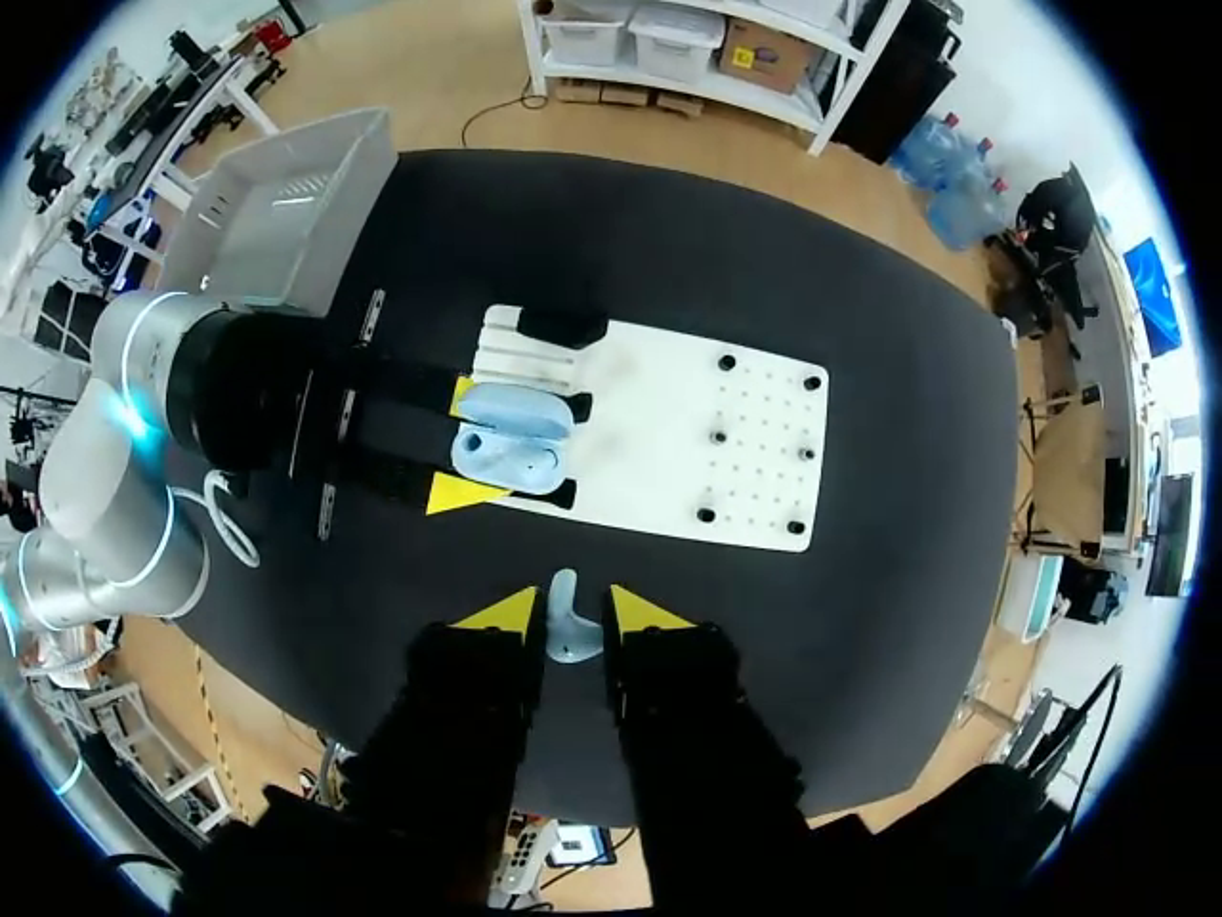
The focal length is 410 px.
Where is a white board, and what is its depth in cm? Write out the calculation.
Location: (646, 459)
Endpoints: (629, 528), (662, 332)
Apparent size = sqrt((662 - 629)^2 + (528 - 332)^2) = 199 px
True size ≈ 15.5 cm
Distance from the camera = focal length * true size / apparent size = 410 * 15.5 / 199 = 31.9 cm
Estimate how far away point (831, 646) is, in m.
0.29
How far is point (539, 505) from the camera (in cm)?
30.5
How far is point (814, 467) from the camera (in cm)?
29.8
